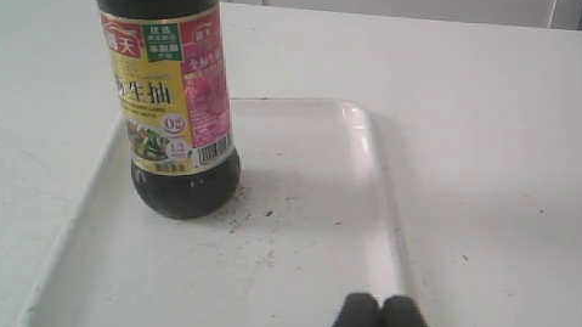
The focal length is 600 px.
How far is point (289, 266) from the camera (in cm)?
35.6
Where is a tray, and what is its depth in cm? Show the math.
Location: (244, 282)
Edge pixels: (56, 242), (392, 220)
Apparent span = √((392 − 56)² + (242 − 220)²) = 337 px
Actual span ≈ 20.1 cm
Distance = focal length × actual span / apparent span = 600 × 20.1 / 337 = 35.8 cm
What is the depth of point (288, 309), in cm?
33.0
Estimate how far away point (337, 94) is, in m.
0.539
